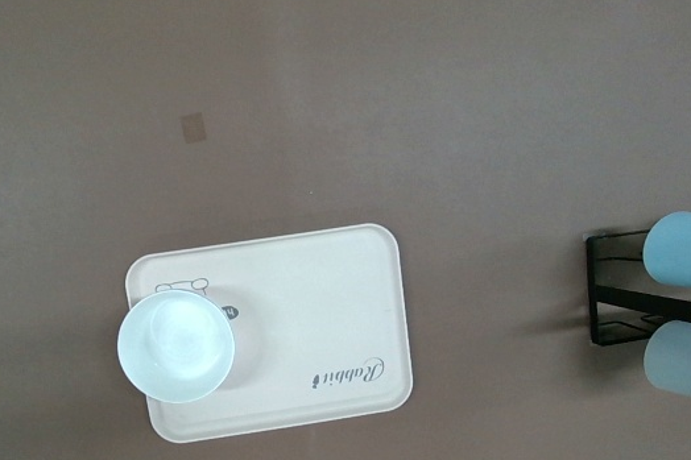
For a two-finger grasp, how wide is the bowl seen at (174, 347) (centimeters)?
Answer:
11.9 cm
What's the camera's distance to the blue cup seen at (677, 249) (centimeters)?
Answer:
48.5 cm
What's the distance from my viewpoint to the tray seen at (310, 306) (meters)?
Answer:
0.586 m
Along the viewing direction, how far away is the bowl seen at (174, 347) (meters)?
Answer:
0.568 m
